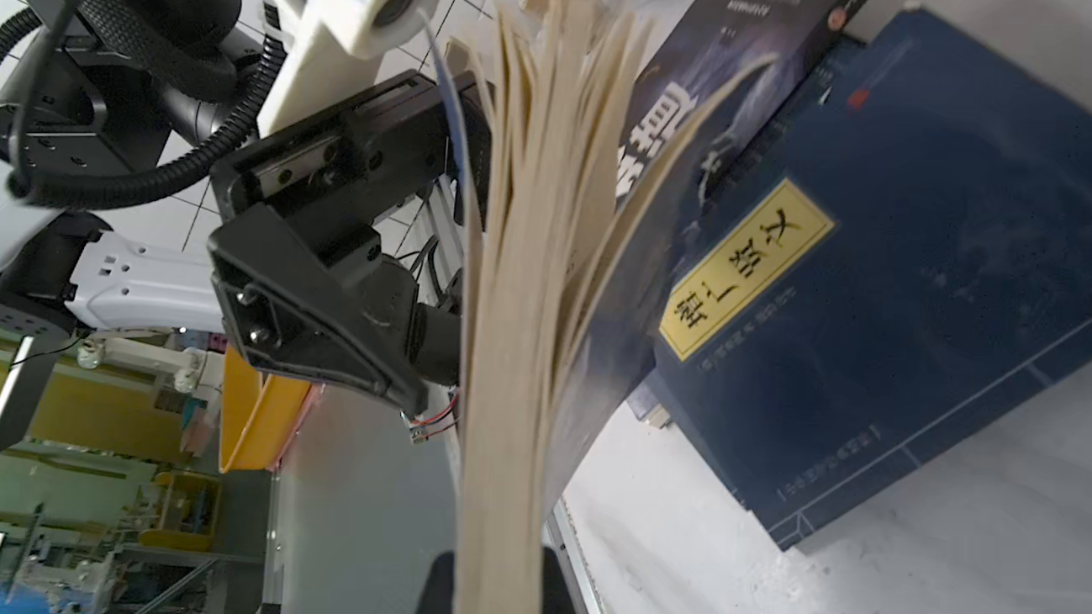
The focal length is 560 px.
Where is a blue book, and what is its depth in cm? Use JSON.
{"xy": [946, 236], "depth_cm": 21.2}
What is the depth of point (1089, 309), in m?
0.186
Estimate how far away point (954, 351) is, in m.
0.208
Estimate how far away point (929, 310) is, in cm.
21.5
